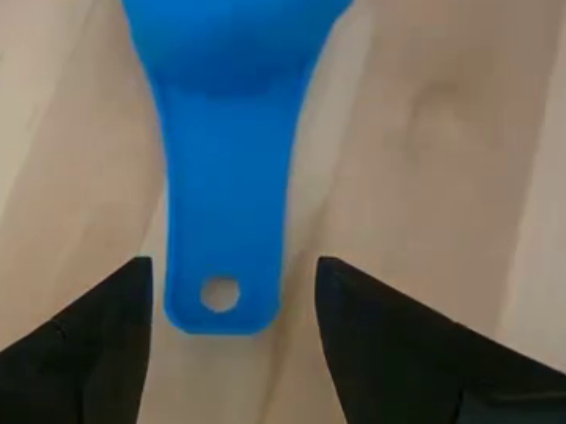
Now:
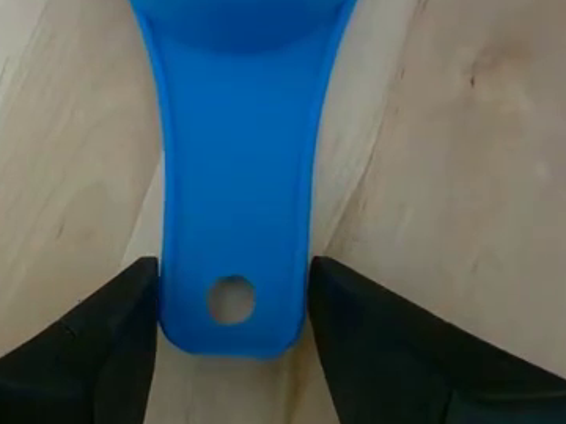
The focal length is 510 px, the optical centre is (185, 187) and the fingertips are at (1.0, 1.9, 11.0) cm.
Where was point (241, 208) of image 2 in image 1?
[229, 219]
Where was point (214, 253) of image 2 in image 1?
[209, 255]
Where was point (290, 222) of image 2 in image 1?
[267, 229]
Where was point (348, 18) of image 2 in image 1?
[314, 63]
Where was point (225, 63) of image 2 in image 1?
[215, 106]
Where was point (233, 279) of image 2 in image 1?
[223, 275]
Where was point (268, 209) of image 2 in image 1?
[250, 219]
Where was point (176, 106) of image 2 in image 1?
[176, 140]
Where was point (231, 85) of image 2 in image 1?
[220, 123]
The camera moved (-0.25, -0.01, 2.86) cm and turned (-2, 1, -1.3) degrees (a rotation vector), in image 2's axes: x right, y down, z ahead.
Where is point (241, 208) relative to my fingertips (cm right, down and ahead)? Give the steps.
In image 1: (229, 219)
Lens distortion: small
Without the rotation = (229, 219) rotated by (2, -1, 1.3) degrees = (219, 202)
Shift in x = 219 − 241 = -22 px
Pixels from centre = 219 − 185 = 34 px
Depth = (focal length × move right − pixels from centre × move ahead) / shift = (510 × (-0.25) − 34 × 2.86) / (-22) = (-127.5 − 97.24) / (-22) = -224.74 / (-22) = 10.2 cm
Right of the camera = (x − centre x) × depth / focal length = (241 − 185) × 10.2 / 510 = 1.1 cm
Down from the camera = (y − centre y) × depth / focal length = (208 − 187) × 10.2 / 510 = 0.4 cm
From the fingertips = (right, down, depth) − fingertips = (1.1, 0.4, 10.2) − (1.0, 1.9, 11.0) = (0.1, -1.5, -0.8) cm
Between the fingers? maybe
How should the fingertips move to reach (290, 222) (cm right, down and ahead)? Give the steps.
In image 1: (267, 229)
Lens distortion: small
Without the rotation = (267, 229) rotated by (2, -1, 1.3) degrees = (257, 213)
Shift in x = 257 − 290 = -33 px
Pixels from centre = 257 − 185 = 72 px
Depth = (focal length × move right − pixels from centre × move ahead) / shift = (510 × (-0.25) − 72 × 2.86) / (-33) = (-127.5 − 205.92) / (-33) = -333.42 / (-33) = 10.1 cm
Right of the camera = (x − centre x) × depth / focal length = (290 − 185) × 10.1 / 510 = 2.1 cm
Down from the camera = (y − centre y) × depth / focal length = (222 − 187) × 10.1 / 510 = 0.7 cm
From the fingertips = (right, down, depth) − fingertips = (2.1, 0.7, 10.1) − (1.0, 1.9, 11.0) = (1.1, -1.2, -0.9) cm
Between the fingers? maybe
